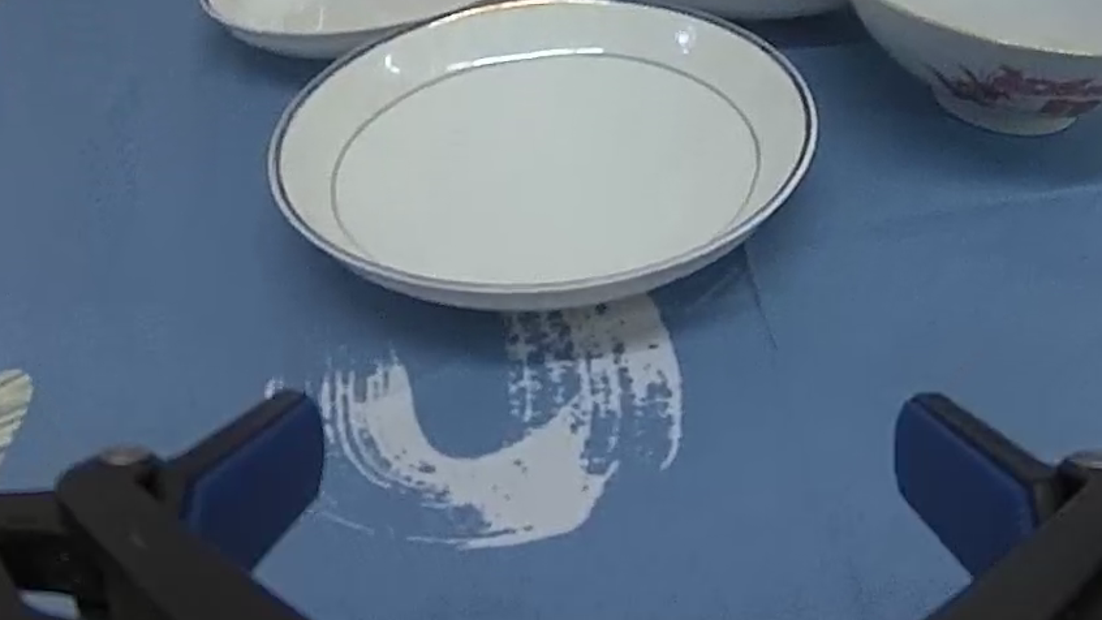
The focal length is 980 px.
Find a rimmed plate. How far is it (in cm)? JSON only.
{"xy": [545, 151], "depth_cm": 33.0}
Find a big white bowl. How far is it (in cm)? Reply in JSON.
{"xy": [1027, 8], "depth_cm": 38.0}
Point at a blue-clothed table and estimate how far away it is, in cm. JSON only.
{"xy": [76, 216], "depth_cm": 32.3}
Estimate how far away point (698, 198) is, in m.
0.30
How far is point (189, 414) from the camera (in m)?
0.24
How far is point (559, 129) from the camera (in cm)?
34.1
